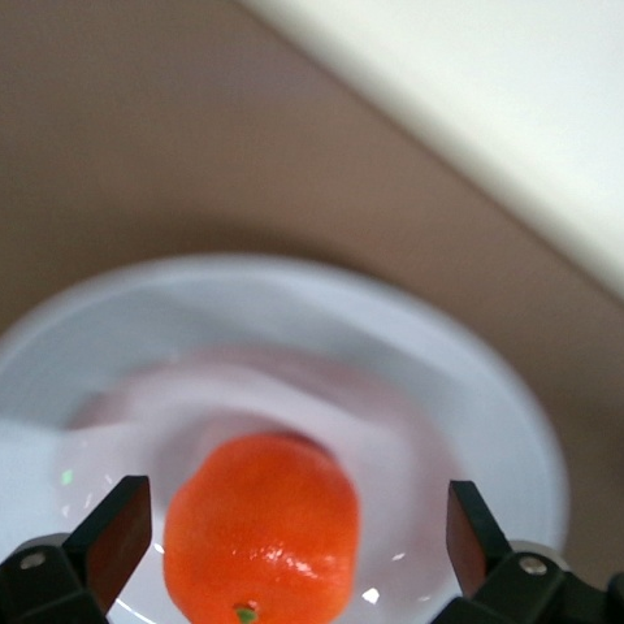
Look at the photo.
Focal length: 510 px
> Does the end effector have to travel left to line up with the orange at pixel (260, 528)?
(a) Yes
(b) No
(a) Yes
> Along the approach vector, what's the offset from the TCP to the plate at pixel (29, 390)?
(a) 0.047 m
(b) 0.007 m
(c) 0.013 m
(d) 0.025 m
(d) 0.025 m
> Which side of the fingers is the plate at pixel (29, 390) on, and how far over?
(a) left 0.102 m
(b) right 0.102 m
(a) left 0.102 m
